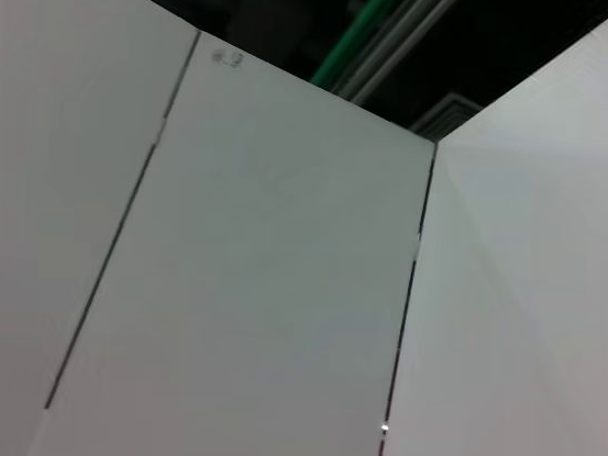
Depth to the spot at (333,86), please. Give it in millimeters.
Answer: Approx. 2371 mm
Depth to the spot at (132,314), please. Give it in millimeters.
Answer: Approx. 742 mm
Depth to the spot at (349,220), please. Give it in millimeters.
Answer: Approx. 885 mm
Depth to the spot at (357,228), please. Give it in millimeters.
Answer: Approx. 886 mm
